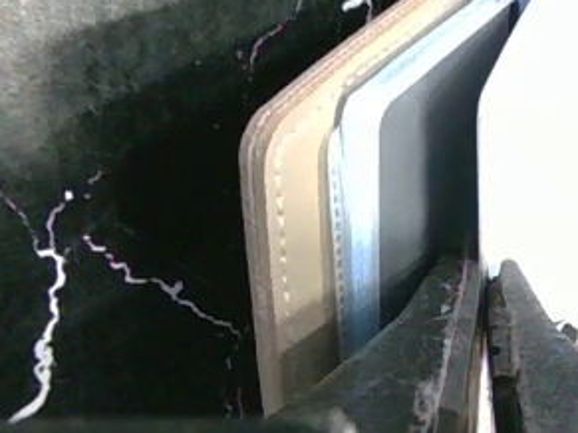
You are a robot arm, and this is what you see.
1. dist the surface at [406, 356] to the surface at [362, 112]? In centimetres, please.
Approximately 3.2 cm.
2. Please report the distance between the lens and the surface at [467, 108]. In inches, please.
5.3 in.
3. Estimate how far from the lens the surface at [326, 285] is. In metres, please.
0.116 m from the camera.
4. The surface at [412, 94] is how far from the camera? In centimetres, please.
Approximately 12.0 cm.
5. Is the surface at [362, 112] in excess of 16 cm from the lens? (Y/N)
N
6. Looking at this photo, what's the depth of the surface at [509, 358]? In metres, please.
Its depth is about 0.096 m.
